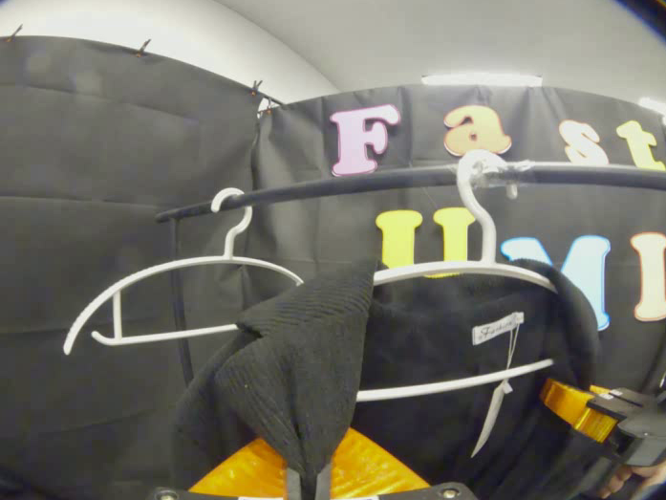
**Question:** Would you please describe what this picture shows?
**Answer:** A gripper with orange fingers is at a dark garment on a white hanger, next to another white hanger on a black rail, with colourful letters on a black curtain behind.

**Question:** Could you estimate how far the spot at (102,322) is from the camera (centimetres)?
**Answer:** 66.8

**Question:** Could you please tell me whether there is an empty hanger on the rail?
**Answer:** Yes, a white hanger on the left of the rail is empty.

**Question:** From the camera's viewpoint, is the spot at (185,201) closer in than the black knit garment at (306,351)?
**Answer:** No

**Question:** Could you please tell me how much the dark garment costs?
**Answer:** I'm sorry, but I can't tell its price from this photo.

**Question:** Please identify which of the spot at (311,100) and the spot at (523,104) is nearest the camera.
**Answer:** spot at (523,104)

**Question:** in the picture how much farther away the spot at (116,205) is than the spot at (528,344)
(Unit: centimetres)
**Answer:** 51.2

